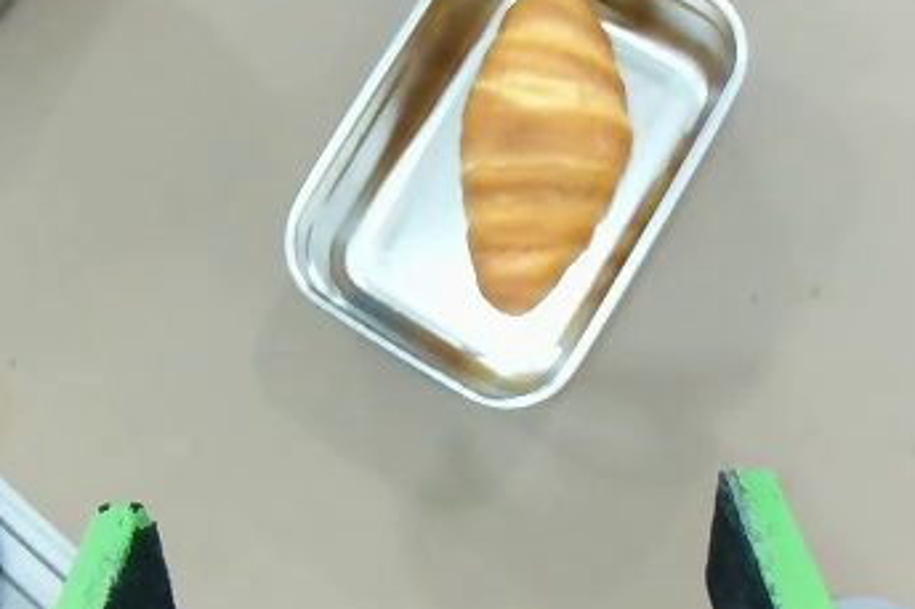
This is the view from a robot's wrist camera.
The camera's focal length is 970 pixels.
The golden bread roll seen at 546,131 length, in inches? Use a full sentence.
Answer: A ruler laid along the golden bread roll seen at 546,131 would read about 4.9 in.
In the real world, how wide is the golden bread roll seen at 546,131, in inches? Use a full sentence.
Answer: Side to side, the width of the golden bread roll seen at 546,131 is about 2.6 in.
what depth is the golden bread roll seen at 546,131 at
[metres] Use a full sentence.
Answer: The camera sees the golden bread roll seen at 546,131 at a depth of 0.371 m.
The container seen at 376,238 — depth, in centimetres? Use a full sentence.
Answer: The container seen at 376,238 lies at roughly 43.0 cm from the camera.
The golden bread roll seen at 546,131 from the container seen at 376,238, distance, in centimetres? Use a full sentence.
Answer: A string stretched from the golden bread roll seen at 546,131 to the container seen at 376,238 would measure 9.8 cm.
